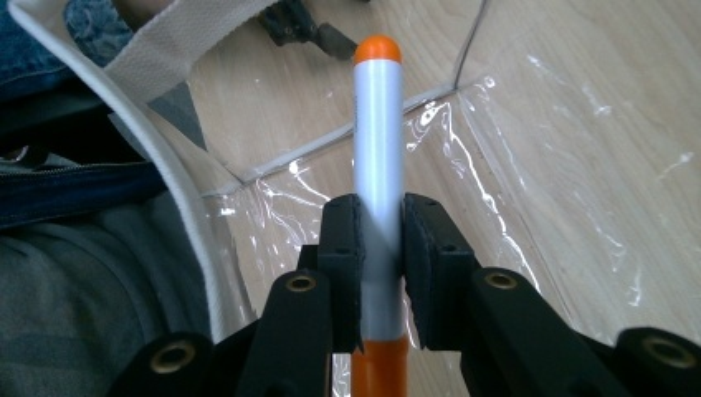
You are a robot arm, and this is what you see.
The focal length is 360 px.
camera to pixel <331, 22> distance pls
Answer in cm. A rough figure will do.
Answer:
33 cm
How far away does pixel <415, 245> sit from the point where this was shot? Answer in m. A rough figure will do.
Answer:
0.09 m
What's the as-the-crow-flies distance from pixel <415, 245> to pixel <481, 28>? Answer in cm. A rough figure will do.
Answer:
29 cm
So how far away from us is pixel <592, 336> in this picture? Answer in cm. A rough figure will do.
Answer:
25 cm
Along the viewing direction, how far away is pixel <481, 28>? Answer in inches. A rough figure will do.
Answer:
12 in
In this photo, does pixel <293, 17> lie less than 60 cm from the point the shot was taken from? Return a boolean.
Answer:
true
